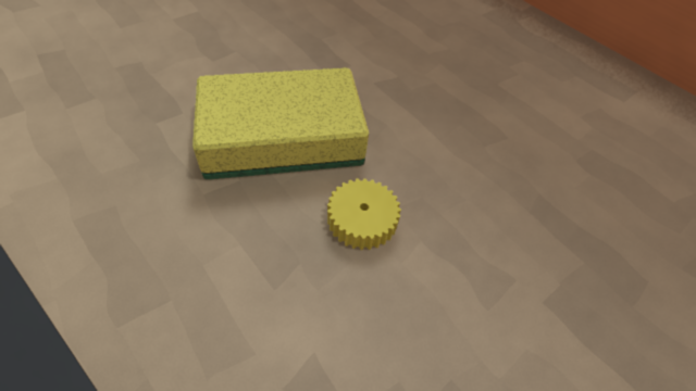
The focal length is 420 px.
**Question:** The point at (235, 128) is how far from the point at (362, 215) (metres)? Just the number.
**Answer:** 0.092

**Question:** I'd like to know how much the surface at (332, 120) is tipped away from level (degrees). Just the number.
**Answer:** 0

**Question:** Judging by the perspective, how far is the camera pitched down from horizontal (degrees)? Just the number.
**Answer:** 53

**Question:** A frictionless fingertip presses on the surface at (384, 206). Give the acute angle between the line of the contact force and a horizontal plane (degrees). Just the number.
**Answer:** 90

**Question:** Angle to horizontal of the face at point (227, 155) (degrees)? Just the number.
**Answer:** 90

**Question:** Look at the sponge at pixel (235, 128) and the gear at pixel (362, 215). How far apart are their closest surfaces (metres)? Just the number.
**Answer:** 0.020

